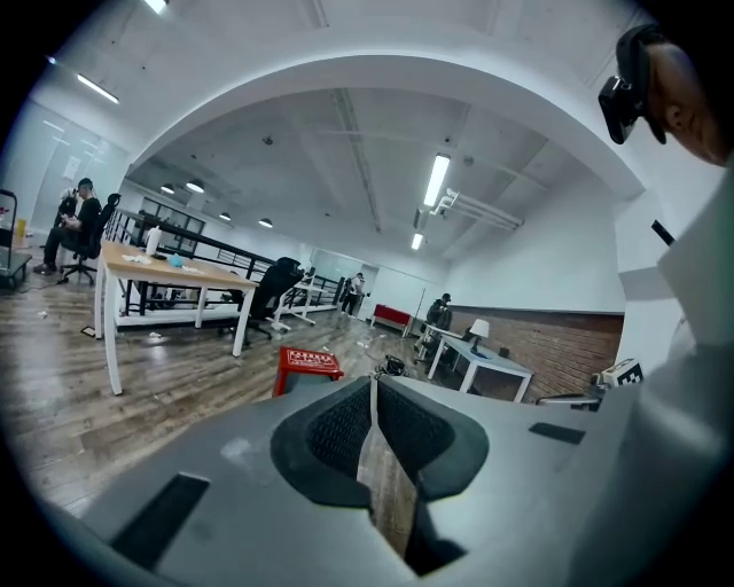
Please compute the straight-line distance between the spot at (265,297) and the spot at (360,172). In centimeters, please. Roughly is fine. 313 cm
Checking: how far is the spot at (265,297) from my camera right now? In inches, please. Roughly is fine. 69 in
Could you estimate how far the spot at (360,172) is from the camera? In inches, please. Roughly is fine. 127 in
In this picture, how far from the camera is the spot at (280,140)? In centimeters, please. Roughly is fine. 264 cm
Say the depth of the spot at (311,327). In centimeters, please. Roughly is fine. 329 cm
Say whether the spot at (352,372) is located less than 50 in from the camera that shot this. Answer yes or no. no
